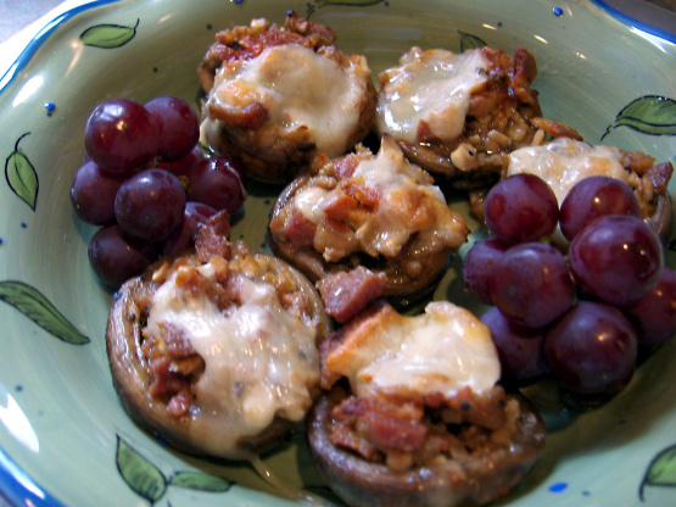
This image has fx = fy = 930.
(1) Tell me how far into the scene the grape cluster seen at x=146, y=184 sits, measured from the camera.
Solution: 0.225 meters
(2) Please report the distance between the lens and the bacon piece seen at x=351, y=291.
Solution: 0.216 meters
(3) Give an estimate of the distance between the red grape seen at x=616, y=258 and the grape cluster seen at x=146, y=184.
Solution: 0.111 meters
(4) Let me know the depth of the red grape seen at x=616, y=258.
Solution: 0.195 meters
(5) How far off is the melted cheese seen at x=242, y=357 from whoever took this picture?
Solution: 0.205 meters
(6) Depth reading at the surface at x=381, y=258?
Solution: 0.239 meters
(7) what depth is the surface at x=445, y=322 at
Solution: 0.208 meters
(8) what depth is the surface at x=258, y=351 at
Solution: 0.206 meters
